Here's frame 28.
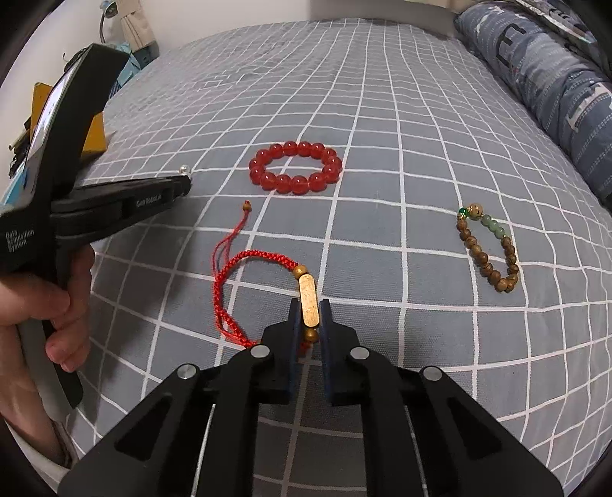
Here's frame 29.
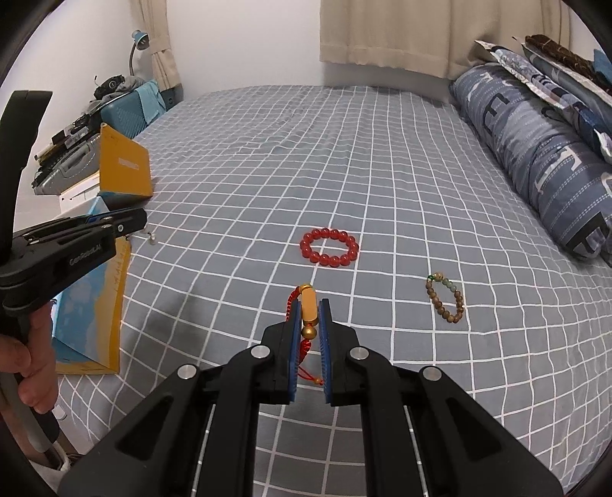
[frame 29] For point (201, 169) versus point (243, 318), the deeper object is point (201, 169).
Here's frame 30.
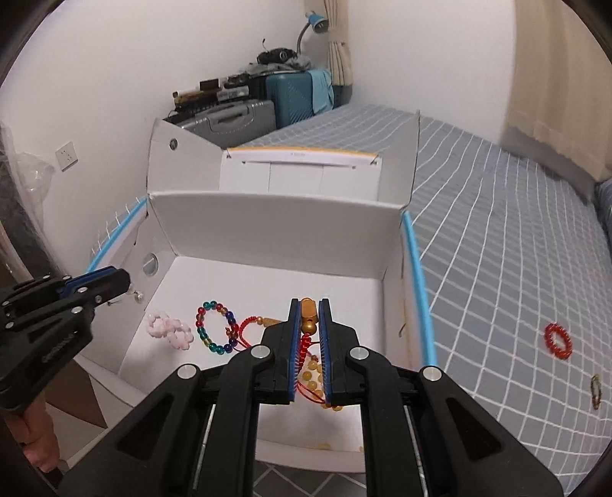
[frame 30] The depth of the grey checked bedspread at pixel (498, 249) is 36.9 cm.
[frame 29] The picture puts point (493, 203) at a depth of 39.9 cm.
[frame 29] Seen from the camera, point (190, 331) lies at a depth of 23.3 cm.
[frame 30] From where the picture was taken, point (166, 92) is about 65.8 cm away.
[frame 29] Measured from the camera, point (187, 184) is 46.0 cm away.
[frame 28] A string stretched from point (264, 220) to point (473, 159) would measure 21.3 cm.
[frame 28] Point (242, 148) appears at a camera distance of 21.5 cm.
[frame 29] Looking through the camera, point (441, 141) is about 60.6 cm away.
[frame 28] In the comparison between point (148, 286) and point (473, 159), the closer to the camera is point (148, 286).
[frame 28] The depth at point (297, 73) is 36.0 cm.
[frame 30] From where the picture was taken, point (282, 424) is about 18.3 cm away.
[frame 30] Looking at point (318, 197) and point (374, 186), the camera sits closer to point (318, 197).
